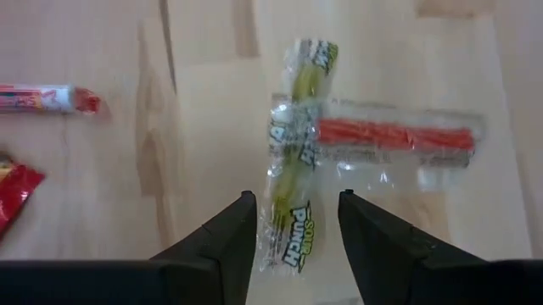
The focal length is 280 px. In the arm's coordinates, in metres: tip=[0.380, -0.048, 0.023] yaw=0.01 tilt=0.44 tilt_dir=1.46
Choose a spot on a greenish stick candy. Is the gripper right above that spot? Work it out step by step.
Greenish stick candy: at (295, 161)
Spot straight below the gripper: (291, 198)
Error right in the picture ~ 0.002 m
Error up in the picture ~ 0.019 m
Picture right, in the arm's axes = (cos(yaw), sin(yaw)) = (cos(0.01), sin(0.01)) = (1.000, 0.010)
Picture up, in the arm's axes = (-sin(yaw), cos(yaw)) = (-0.010, 1.000)
Move = error right * picture right + error up * picture up = 0.002 * (1.000, 0.010) + 0.019 * (-0.010, 1.000) = (0.002, 0.019) m
Goal = tip + move = (0.380, -0.048) + (0.002, 0.019) = (0.382, -0.029) m
Distance to move = sqrt(0.002**2 + 0.019**2) = 0.019 m
Lined up (within 0.02 m)? 0.019 < 0.02, so yes
